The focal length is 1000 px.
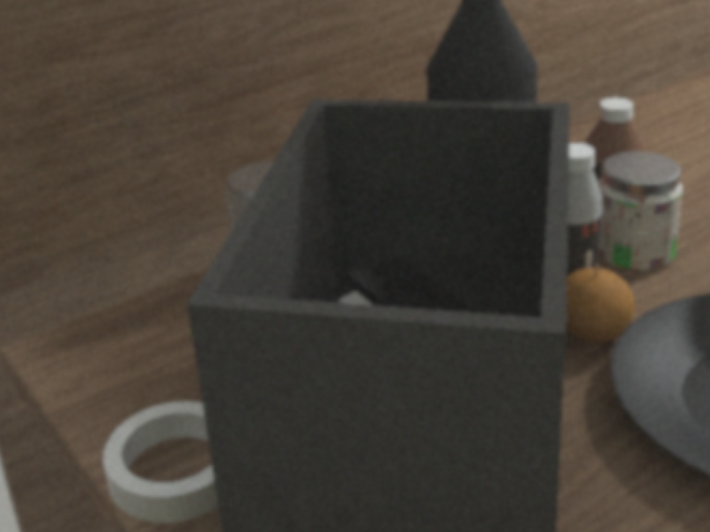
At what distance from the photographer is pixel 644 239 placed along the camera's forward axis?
93.9cm

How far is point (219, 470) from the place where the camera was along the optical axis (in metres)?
0.61

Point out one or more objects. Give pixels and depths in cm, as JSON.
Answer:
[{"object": "jar", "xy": [640, 211], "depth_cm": 92.5}]

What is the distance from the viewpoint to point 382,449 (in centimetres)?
57.2

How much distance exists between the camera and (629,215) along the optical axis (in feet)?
3.05

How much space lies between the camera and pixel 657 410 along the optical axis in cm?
77.4

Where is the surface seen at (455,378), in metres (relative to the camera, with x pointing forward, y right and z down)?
(0.536, 0.051, 0.058)

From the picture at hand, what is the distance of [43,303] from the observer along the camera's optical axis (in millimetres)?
1001

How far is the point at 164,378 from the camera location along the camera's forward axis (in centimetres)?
85.4

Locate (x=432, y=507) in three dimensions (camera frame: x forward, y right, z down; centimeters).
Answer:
(58.7, 4.2, 13.6)

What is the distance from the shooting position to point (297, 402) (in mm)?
567
